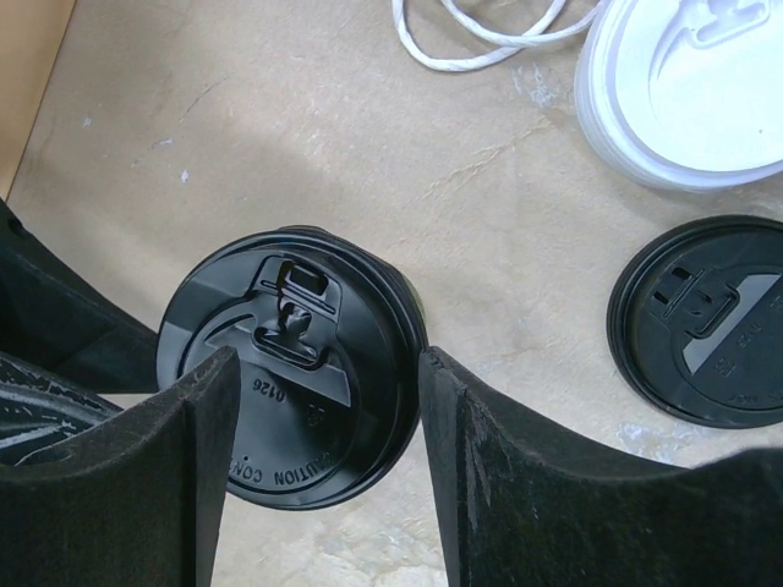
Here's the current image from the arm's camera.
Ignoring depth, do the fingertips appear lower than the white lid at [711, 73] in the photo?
Yes.
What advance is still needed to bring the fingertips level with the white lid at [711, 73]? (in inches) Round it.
4
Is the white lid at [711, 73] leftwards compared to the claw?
No.
